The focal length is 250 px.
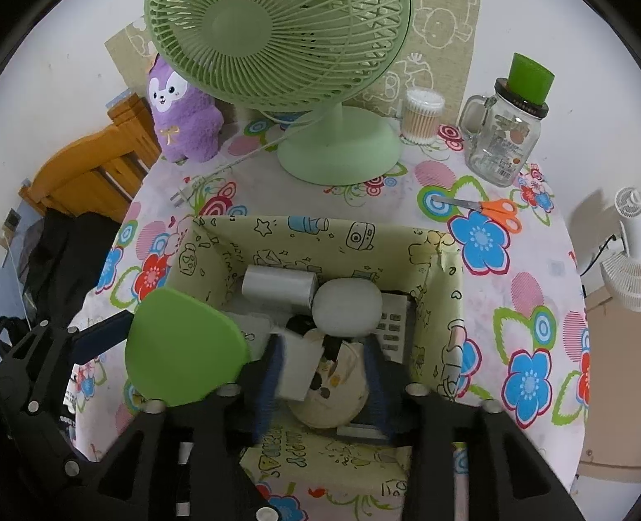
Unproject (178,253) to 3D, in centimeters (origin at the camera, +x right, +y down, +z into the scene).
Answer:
(-10.5, -0.6, 16.7)

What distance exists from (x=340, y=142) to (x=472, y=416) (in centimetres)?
32.1

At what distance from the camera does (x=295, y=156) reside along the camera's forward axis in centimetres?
31.7

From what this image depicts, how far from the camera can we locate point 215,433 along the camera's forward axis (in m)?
0.057

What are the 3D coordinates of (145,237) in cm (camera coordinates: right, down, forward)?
(-25.7, -3.8, 31.0)

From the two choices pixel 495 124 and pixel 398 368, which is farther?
pixel 495 124

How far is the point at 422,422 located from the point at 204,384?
10.4 centimetres

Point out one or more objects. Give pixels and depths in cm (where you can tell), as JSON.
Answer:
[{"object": "flowered cloth", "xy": [510, 284], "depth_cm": 22.0}, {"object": "purple plush toy", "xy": [182, 115], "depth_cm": 29.0}, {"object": "round cream-coloured disc", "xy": [337, 402], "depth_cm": 16.2}, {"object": "green cap", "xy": [530, 79]}, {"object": "green desk fan", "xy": [283, 49]}, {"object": "small white rectangular block", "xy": [297, 369], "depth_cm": 17.8}]

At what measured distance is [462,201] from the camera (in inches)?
10.78

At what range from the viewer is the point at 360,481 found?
91 mm

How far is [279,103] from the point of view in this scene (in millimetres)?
198

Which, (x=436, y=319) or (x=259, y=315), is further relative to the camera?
(x=259, y=315)

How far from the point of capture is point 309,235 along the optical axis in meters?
0.166

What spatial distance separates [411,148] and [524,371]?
31.8 cm

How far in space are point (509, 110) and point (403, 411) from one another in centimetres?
31.3

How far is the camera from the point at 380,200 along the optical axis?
0.284 meters

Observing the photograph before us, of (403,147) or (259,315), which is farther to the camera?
(403,147)

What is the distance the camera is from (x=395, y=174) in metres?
0.301
